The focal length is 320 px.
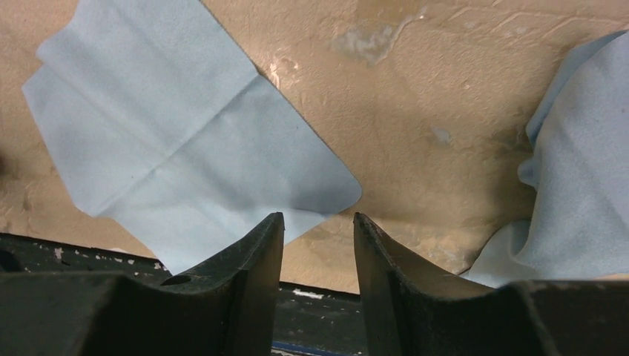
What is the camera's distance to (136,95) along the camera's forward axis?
14.0 cm

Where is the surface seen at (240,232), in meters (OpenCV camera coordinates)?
(-0.044, 0.028, 0.178)

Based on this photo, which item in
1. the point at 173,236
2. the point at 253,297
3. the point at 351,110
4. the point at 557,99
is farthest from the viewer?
the point at 173,236

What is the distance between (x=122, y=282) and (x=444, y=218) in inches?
5.60

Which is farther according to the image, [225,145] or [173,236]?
[173,236]

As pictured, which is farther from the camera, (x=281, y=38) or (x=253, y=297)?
(x=281, y=38)

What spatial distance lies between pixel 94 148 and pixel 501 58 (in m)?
0.184

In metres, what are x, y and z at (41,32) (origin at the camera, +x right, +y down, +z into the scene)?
(-0.115, -0.062, 0.131)

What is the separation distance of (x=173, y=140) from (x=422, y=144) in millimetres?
112

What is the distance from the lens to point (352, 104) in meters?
0.128

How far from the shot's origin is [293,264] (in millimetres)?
187

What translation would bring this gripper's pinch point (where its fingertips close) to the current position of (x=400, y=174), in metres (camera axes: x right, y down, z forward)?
(0.037, -0.030, -0.005)

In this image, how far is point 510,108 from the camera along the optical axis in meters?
0.119

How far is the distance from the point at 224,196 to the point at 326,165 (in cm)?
5.8

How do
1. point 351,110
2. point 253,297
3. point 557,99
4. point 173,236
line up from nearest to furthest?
1. point 253,297
2. point 557,99
3. point 351,110
4. point 173,236

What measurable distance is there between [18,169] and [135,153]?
0.080 metres

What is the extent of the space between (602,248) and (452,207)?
5.8 cm

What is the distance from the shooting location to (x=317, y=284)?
194 millimetres

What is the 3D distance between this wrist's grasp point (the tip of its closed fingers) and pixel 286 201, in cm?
2.6

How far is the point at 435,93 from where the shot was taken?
12.1 centimetres

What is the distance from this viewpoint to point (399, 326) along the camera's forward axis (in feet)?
0.199

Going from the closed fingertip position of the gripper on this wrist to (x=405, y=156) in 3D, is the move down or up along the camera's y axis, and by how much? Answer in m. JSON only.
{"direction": "up", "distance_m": 0.037}

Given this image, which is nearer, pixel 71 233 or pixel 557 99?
pixel 557 99

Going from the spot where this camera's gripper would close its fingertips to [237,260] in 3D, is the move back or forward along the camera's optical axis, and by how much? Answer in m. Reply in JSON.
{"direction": "back", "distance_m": 0.058}

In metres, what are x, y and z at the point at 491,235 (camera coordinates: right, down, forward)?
(0.082, 0.025, 0.154)

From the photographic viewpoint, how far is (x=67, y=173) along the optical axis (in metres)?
0.171

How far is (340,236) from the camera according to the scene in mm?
169
